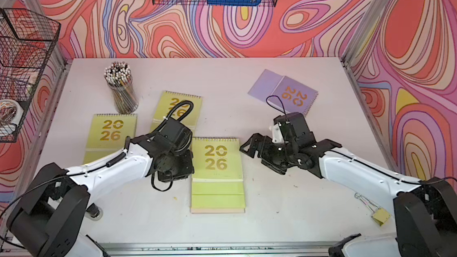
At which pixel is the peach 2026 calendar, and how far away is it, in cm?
(194, 210), 84.9 cm
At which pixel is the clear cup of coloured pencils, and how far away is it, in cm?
(118, 75), 92.7 cm
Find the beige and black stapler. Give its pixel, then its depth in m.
(92, 211), 0.814 m
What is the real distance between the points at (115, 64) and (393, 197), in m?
0.787
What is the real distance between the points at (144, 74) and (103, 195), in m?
0.776
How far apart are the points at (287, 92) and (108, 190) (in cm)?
78.1
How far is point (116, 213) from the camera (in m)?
0.849
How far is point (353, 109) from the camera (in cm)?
107.7
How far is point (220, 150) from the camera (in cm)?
92.8
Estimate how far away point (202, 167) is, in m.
0.894
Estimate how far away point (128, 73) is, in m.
0.953
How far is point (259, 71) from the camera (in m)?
1.206
